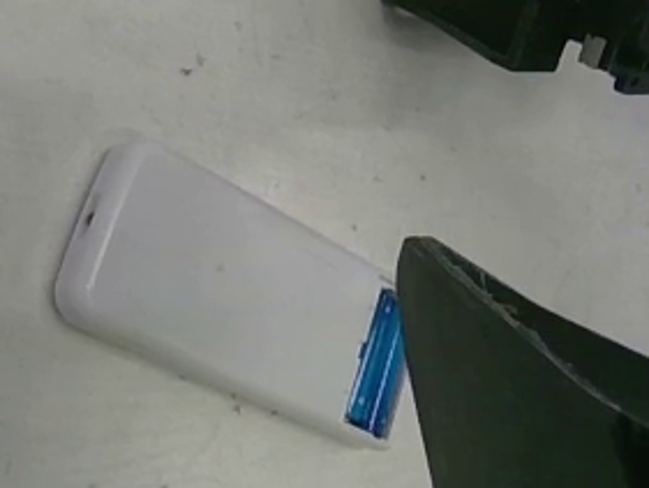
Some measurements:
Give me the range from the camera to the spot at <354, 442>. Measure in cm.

30.6cm.

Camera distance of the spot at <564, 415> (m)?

0.086m.

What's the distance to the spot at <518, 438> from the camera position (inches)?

3.8in.

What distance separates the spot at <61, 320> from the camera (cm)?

24.2cm.

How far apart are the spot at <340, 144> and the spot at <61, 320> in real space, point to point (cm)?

11.6cm.

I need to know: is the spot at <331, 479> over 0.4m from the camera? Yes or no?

No.

